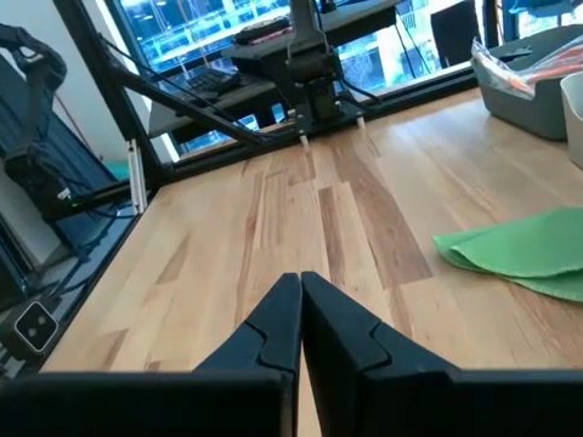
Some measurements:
Q: From this vantage point, how far off is the point at (98, 140)? Report lengths in centimeters. Answer in a sentence.
A: The camera sees the point at (98, 140) at a depth of 334.1 cm.
Q: Depth-wise, the point at (119, 414) or the point at (233, 240): which comes first? Answer in a sentence.
A: The point at (119, 414) and the point at (233, 240) differ in depth, and the closer of them is the point at (119, 414).
Q: In this picture, how far from the camera is the point at (80, 234)? Report lengths in centimeters. Answer in a sentence.
A: As far as I can tell, the point at (80, 234) is 299.2 cm from the camera.
Q: Need the farther of the point at (43, 62) and the point at (33, 328) from the camera. Answer in a sentence.
A: Measured from the camera, the farther of the point at (43, 62) and the point at (33, 328) is the point at (43, 62).
Q: is the point at (435, 361) further away than 2 cm from cam
(yes/no)
A: yes
Q: Tell me how far it is between the point at (435, 361) and the point at (43, 62). Report lengths in centimeters. Answer in a sentence.
A: From the point at (435, 361) to the point at (43, 62) it is 89.6 cm.
